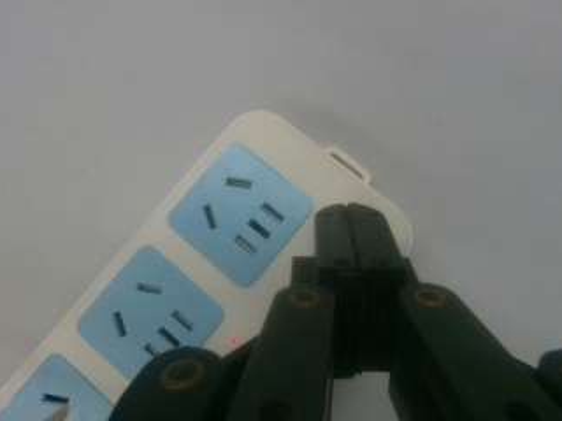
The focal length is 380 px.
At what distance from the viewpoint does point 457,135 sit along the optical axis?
0.145 meters

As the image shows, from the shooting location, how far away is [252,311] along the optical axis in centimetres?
11.6

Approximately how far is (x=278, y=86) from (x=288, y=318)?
113 mm

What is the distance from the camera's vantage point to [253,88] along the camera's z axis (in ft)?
0.514

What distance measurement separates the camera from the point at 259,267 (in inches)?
4.61

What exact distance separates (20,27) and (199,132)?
0.303ft

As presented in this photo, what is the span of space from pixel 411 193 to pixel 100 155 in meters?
0.125

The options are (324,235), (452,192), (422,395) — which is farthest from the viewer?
(452,192)

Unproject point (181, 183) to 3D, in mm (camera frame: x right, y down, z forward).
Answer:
(-31, -9, 124)

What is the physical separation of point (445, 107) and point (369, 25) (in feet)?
0.152

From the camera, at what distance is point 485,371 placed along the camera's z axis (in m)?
0.052

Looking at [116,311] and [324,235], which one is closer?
[324,235]

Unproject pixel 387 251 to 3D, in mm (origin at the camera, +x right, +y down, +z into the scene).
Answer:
(23, 9, 79)

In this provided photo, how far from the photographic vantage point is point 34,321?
0.154m

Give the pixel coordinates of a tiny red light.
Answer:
[234, 341]

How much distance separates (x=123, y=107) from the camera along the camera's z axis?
16.2cm

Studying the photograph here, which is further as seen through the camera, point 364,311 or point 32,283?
point 32,283

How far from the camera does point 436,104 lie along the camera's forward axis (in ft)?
0.483
